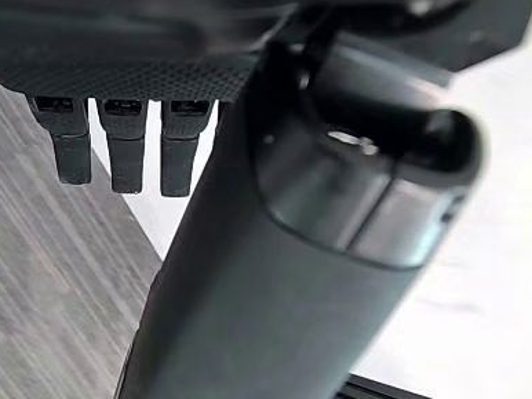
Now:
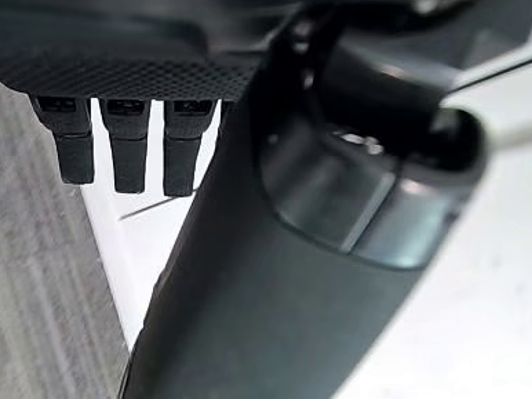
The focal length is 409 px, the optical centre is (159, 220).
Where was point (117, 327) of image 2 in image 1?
[120, 203]
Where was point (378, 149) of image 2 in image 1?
on the gripper
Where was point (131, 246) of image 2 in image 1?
hidden
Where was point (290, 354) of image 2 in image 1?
on the gripper
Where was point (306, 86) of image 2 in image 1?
on the gripper
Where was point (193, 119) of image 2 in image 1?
on the gripper
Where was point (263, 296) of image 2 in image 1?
on the gripper
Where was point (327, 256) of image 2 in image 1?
on the gripper
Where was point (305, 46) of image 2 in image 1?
on the gripper
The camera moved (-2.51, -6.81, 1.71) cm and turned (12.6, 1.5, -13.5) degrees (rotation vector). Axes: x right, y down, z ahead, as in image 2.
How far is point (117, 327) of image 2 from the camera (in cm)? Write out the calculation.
Match in image 1: (120, 203)
Lens distortion: small
With the camera's turn undone = (120, 203) rotated by (-12.6, -1.5, 13.5) degrees = (103, 283)
Disparity in y = 283 − 327 = -44 px
Pixels from centre = 283 − 220 = 63 px
Depth = (focal length × move down − pixels from centre × move ahead) / disparity = (409 × (-6.81) − 63 × 1.71) / (-44) = (-2785.29 − 107.73) / (-44) = -2893.02 / (-44) = 65.8 cm
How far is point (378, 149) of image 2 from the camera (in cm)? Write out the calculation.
Match in image 1: it moves with the camera, so can't triangulate
Estimated depth ≈ 4.2 cm
